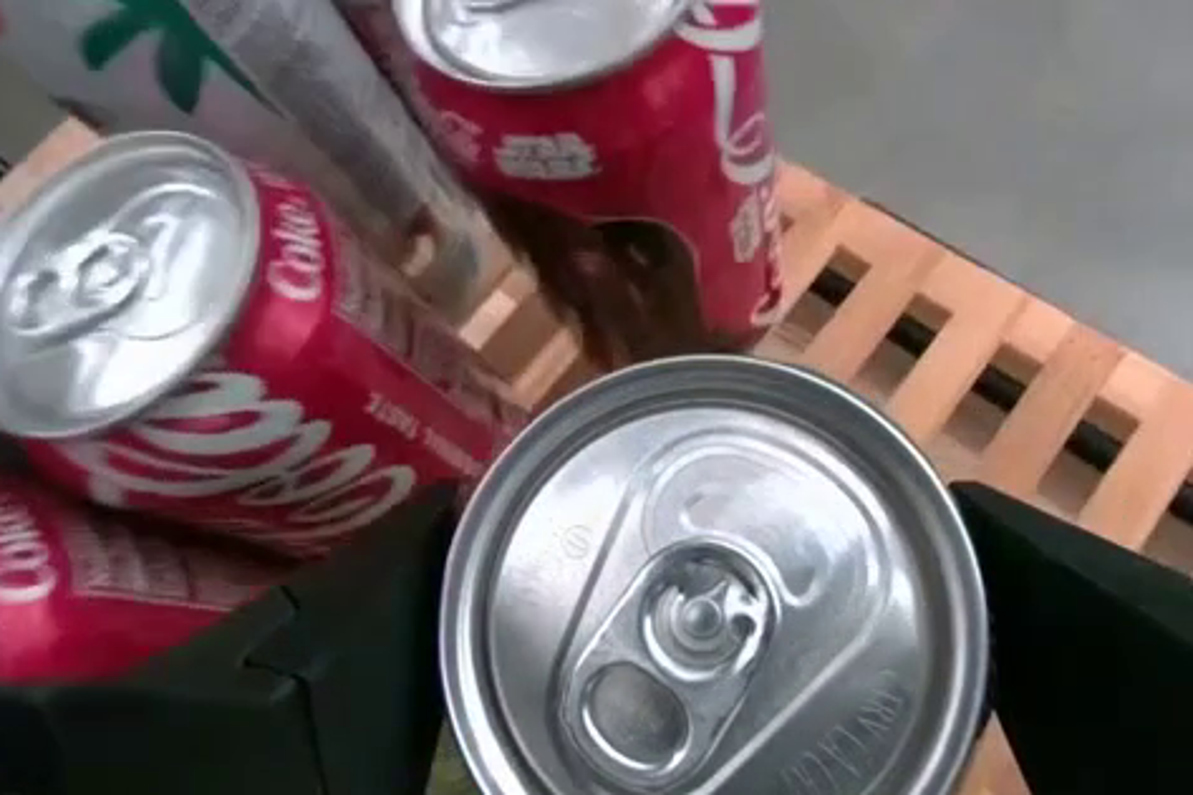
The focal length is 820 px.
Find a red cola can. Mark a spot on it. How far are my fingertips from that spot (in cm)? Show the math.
Where the fingertips would meet: pixel (728, 511), depth ≈ 10.9 cm
Red cola can: pixel (220, 374), depth ≈ 12.2 cm
Forward = object depth - fingertip depth = 12.2 - 10.9 = 1.3 cm
Right of the fingertips ≈ -7.5 cm
Down from the fingertips ≈ -1.8 cm
Total distance = √(forward² + right² + down²) = √(1.3² + (-7.5)² + (-1.8)²) = 7.8 cm
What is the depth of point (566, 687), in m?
0.08
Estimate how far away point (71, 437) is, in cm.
11.8
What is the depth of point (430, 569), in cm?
8.6
